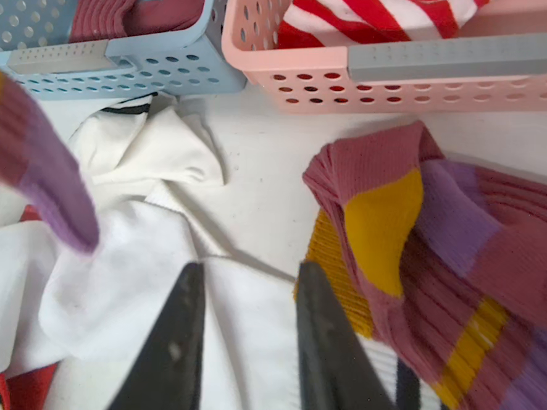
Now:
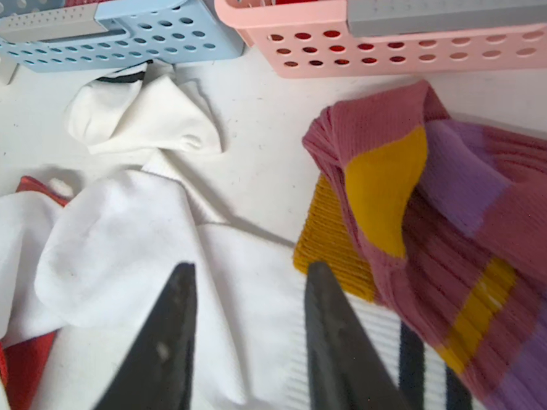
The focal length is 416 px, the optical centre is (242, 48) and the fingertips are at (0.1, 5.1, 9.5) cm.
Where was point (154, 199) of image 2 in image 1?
[157, 230]
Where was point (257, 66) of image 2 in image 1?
[259, 101]
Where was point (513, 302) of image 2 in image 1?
[505, 341]
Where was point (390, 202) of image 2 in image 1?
[388, 244]
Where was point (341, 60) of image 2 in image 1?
[340, 99]
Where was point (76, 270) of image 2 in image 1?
[80, 301]
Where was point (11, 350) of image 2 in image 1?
[13, 381]
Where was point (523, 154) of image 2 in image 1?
[513, 196]
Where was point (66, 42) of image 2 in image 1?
[75, 74]
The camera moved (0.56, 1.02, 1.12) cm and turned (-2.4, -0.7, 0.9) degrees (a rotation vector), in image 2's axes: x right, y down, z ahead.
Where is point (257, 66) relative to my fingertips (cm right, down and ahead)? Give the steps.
Match in image 1: (259, 101)
Lens distortion: small, but non-square pixels can throw off triangulation
Depth: about 28.1 cm
Right of the camera = (x - centre x) * depth / focal length = (257 - 242) * 28.1 / 416 = 1.0 cm
Down from the camera = (y - centre y) * depth / focal length = (66 - 48) * 28.1 / 416 = 1.2 cm
Offset = (right, down, depth) - fingertips = (1.0, 1.2, 28.1) - (0.1, 5.1, 9.5) = (0.9, -3.9, 18.6) cm
Would closing now pinch that exact spot? no
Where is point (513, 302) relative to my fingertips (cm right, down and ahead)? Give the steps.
Match in image 1: (505, 341)
Lens distortion: small, but non-square pixels can throw off triangulation
Depth: about 15.0 cm
Right of the camera: about 9.8 cm
Down from the camera: about 8.6 cm
Offset = (right, down, depth) - fingertips = (9.8, 8.6, 15.0) - (0.1, 5.1, 9.5) = (9.7, 3.5, 5.5) cm
Would closing now pinch that exact spot? no
